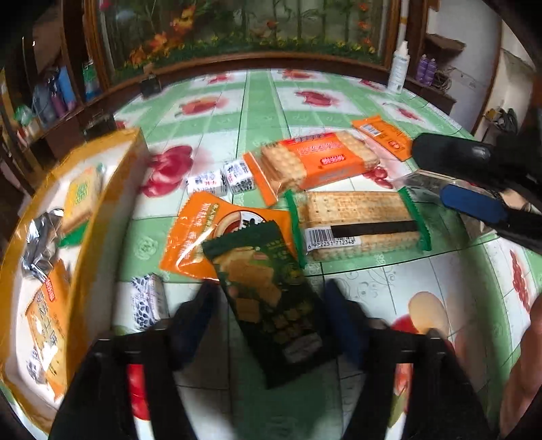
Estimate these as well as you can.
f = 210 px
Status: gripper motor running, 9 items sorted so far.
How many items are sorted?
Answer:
9 items
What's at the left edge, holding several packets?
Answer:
A tray with a yellow rim
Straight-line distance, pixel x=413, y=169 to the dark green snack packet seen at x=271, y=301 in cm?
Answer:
~22.8 cm
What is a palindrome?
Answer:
A palindrome is a word or phrase that reads the same forwards and backwards.
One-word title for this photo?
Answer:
Snacks
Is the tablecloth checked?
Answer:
Yes, it's checked.
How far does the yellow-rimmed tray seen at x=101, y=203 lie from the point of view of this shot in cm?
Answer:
~11.1 cm
